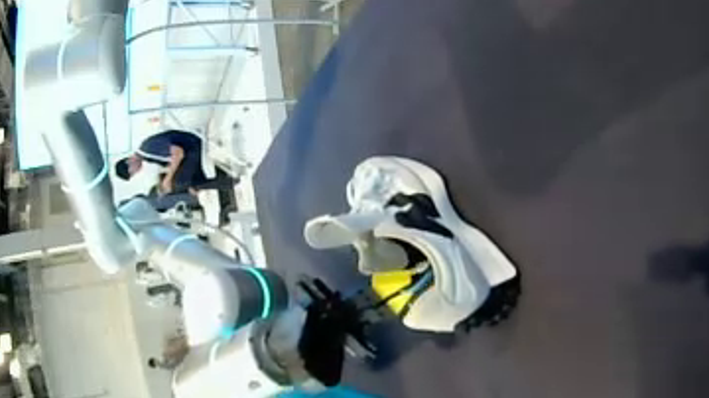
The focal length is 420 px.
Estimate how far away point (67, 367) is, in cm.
508.0
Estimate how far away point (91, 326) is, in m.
5.339
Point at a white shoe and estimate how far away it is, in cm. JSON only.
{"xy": [408, 231], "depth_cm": 44.2}
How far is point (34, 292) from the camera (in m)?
4.904
